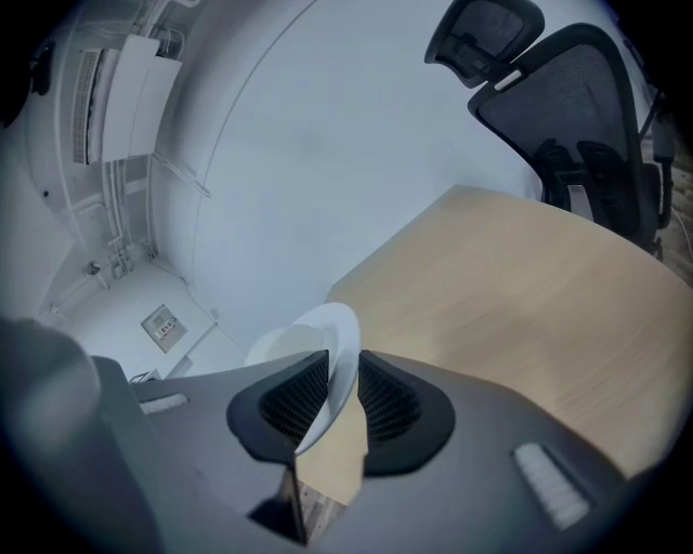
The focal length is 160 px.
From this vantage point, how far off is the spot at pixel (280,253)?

Approx. 1.150 metres.

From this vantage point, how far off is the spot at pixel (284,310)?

Approx. 1.467 metres.

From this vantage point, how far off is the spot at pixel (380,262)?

Approx. 0.759 metres.

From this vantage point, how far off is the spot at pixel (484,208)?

Approx. 0.376 metres.

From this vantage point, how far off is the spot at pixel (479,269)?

Approx. 0.275 metres.

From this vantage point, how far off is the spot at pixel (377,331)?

Approx. 0.410 metres.

